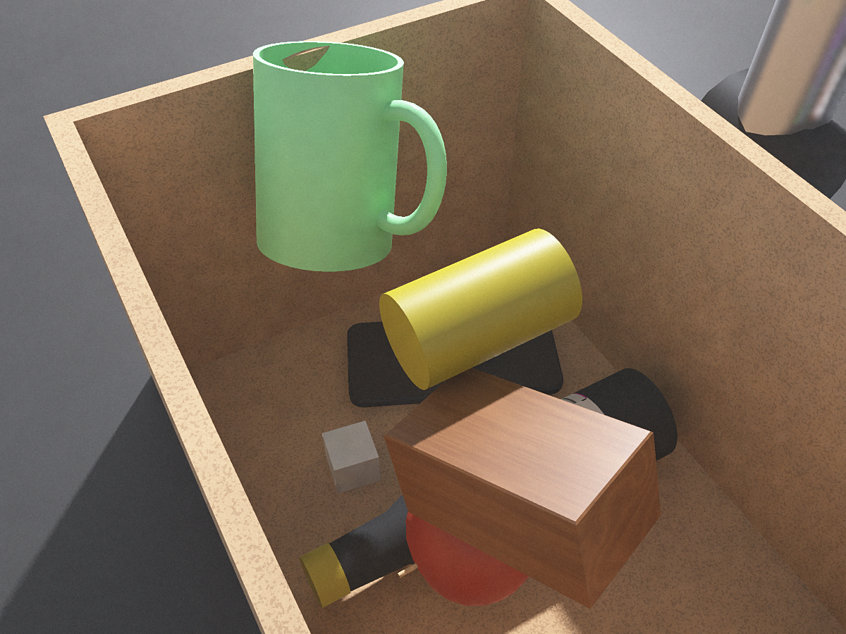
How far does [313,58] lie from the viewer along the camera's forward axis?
46.9cm

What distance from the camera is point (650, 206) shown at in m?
0.485

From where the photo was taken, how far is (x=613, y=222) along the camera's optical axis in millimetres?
524

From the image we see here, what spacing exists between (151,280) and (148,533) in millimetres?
156

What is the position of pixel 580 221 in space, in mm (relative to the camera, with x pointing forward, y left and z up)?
(559, -105, 64)

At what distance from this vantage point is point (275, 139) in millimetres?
427

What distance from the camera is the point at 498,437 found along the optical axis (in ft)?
1.161

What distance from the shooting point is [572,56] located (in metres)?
0.498

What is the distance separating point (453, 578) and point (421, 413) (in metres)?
0.083

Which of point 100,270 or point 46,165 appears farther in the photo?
point 46,165

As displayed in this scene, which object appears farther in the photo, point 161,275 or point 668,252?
point 161,275

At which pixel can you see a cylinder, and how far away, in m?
[481,307], 0.371 m

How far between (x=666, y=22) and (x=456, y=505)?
0.712 metres

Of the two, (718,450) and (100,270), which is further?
(100,270)

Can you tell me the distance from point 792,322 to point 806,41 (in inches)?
6.51

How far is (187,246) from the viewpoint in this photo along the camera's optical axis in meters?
0.516

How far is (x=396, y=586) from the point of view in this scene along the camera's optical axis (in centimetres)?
48.9

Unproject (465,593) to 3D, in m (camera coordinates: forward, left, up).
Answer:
(0.399, -0.020, -0.132)

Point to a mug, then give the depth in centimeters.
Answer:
(335, 156), 42.4 centimeters
